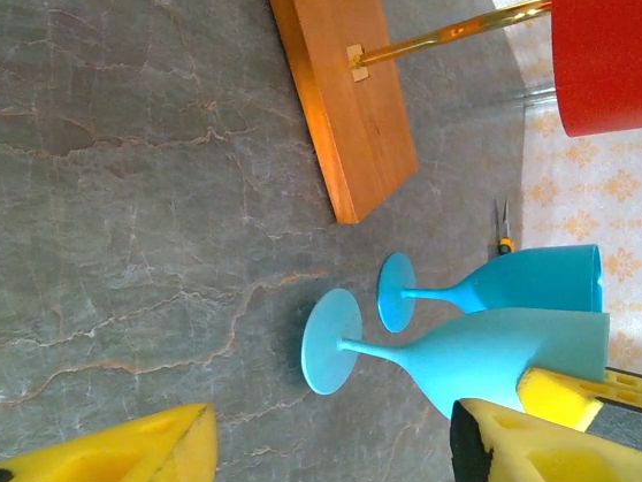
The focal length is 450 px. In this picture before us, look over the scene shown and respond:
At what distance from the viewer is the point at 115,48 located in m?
0.212

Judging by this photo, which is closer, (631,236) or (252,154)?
(252,154)

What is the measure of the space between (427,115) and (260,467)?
0.385 metres

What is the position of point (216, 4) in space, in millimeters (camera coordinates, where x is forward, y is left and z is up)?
(261, 59, 135)

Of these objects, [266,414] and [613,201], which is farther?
[613,201]

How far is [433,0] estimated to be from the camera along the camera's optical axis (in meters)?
0.513

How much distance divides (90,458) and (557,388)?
0.189m

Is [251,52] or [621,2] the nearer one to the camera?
[621,2]

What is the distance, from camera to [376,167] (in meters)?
0.361

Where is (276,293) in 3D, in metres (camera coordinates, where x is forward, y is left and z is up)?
(0.294, 0.029, -0.034)

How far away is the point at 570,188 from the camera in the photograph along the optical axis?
82.6 centimetres

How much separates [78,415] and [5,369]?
0.121ft

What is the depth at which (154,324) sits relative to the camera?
8.79 inches

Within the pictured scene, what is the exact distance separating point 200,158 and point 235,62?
0.066 meters

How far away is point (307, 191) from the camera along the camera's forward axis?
1.059 ft

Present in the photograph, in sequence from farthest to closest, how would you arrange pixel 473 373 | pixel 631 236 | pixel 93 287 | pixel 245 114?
pixel 631 236 > pixel 245 114 > pixel 473 373 > pixel 93 287

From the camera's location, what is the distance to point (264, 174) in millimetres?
287

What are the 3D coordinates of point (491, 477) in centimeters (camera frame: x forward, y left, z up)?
(6.8, -2.6, -3.7)

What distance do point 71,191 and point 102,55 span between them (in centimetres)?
6.4

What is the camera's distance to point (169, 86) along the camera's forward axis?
0.234 m

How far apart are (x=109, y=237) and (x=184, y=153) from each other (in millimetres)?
61

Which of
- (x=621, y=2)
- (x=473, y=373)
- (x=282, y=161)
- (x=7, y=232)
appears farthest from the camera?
(x=282, y=161)

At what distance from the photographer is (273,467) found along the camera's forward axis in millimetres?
286
